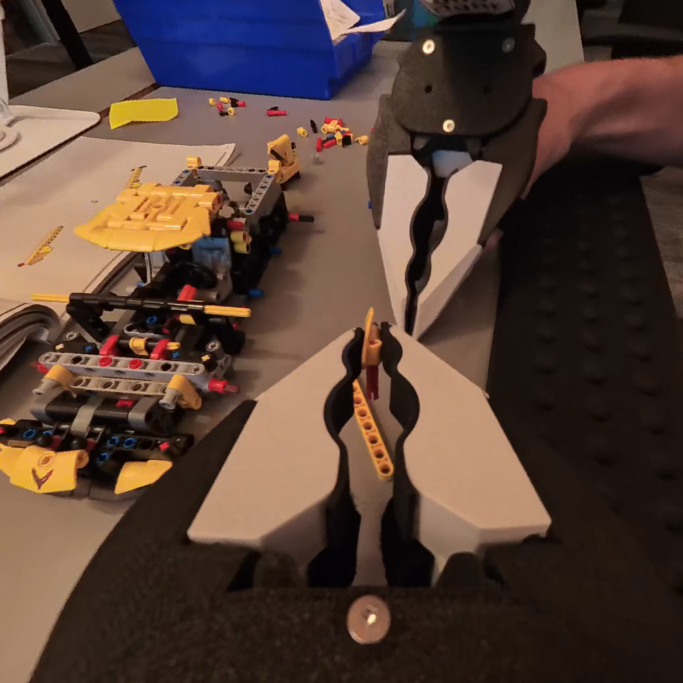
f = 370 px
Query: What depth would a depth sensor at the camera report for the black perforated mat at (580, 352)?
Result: About 18.2cm from the camera.
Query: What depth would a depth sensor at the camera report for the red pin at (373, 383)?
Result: About 13.9cm from the camera.
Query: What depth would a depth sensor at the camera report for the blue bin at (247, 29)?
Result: About 46.9cm from the camera.
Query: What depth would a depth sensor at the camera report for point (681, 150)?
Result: About 24.6cm from the camera.
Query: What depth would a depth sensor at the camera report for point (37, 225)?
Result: About 34.1cm from the camera.
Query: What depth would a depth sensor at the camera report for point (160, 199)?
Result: About 22.9cm from the camera.
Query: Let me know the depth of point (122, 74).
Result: I'd estimate 62.1cm.
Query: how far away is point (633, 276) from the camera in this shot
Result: That's 21.4cm.
